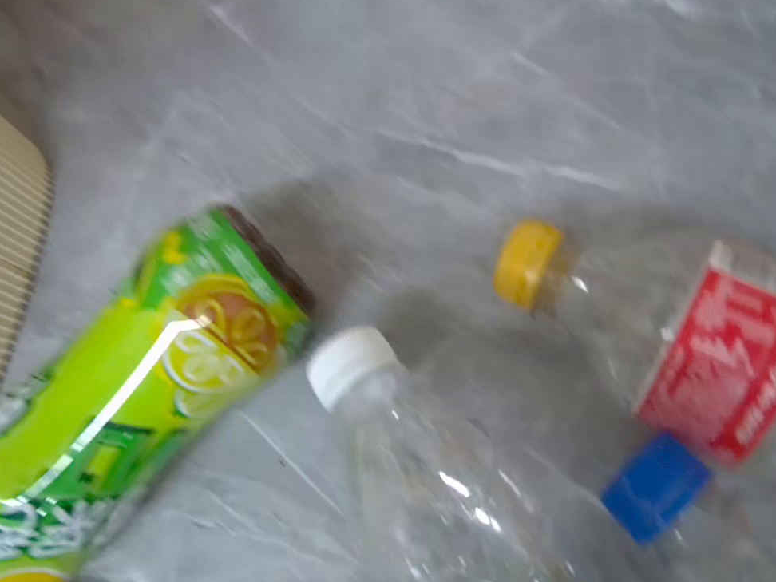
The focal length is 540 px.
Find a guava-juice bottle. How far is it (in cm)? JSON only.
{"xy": [7, 506], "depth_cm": 18.3}
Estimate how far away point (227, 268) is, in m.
0.19
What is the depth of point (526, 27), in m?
0.27
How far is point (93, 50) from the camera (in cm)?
34.2
